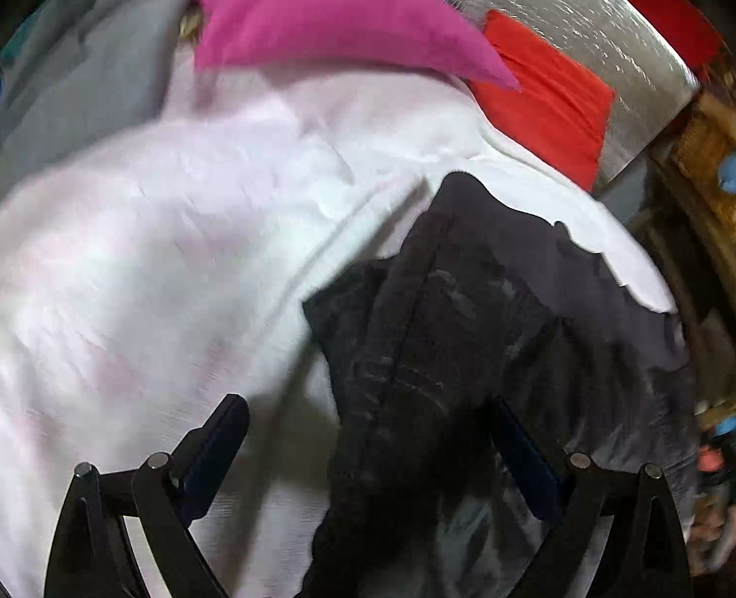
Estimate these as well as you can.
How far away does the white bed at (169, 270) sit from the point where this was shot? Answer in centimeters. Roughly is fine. 14 cm
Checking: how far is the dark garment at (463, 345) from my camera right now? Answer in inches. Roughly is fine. 4 in
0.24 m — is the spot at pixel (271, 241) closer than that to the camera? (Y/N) Y
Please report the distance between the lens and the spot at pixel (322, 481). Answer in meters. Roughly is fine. 0.11 m
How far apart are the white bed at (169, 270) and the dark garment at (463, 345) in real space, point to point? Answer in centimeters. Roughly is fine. 16 cm
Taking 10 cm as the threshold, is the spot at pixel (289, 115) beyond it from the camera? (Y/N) Y
